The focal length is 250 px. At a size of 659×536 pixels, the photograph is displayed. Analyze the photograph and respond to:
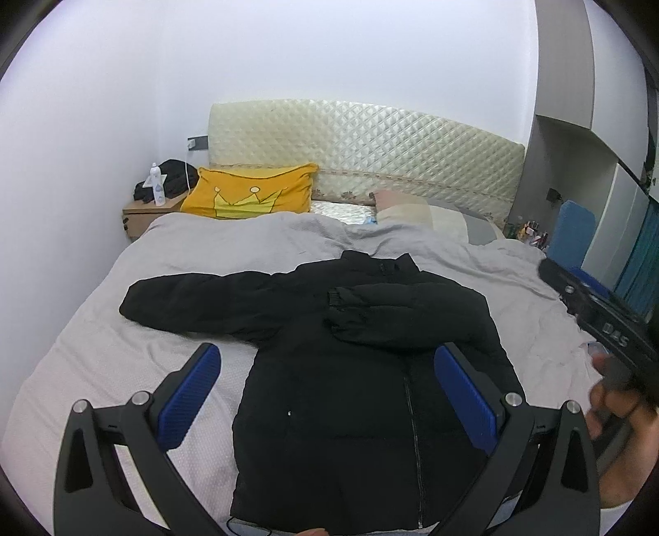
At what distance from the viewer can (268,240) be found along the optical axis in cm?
75.6

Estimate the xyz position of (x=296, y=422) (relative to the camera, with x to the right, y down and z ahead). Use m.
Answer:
(-0.048, 0.237, 0.343)

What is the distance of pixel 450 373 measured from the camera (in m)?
0.092

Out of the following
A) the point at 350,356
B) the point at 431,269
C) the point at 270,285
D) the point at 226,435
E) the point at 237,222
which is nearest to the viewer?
the point at 226,435

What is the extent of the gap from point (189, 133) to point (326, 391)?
4.978 ft

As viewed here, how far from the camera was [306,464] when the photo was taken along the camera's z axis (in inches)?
11.24

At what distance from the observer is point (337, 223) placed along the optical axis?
0.804m

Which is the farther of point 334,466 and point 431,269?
point 431,269

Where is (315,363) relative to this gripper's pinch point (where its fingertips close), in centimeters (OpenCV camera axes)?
(-2.1, 13.2, 30.6)

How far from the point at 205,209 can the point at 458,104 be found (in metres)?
1.341

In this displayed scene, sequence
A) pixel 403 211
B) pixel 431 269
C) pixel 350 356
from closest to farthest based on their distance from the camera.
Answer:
pixel 350 356 → pixel 431 269 → pixel 403 211

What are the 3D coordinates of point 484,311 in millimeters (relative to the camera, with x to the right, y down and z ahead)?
(368, 94, 505)

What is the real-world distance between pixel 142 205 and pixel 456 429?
1530mm

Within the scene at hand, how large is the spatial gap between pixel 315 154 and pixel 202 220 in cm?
61.6

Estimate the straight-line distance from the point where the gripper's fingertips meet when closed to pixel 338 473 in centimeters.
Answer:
29.5

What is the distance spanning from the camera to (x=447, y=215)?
99.3cm

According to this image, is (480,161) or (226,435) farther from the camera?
(480,161)

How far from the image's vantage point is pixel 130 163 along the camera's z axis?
101.3 centimetres

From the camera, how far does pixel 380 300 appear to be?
0.512m

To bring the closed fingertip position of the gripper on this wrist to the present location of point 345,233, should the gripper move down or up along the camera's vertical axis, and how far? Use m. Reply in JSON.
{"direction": "up", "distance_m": 0.153}

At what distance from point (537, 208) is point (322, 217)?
1400 millimetres

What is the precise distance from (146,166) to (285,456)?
1.631 metres

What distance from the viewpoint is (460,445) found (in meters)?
0.301

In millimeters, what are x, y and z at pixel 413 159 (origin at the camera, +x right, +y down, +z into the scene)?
(423, -544, 1104)

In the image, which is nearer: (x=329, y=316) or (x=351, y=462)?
(x=351, y=462)

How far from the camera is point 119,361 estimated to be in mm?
398

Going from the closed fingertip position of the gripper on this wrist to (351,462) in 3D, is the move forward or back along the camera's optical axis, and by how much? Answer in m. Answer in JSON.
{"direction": "forward", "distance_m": 0.162}
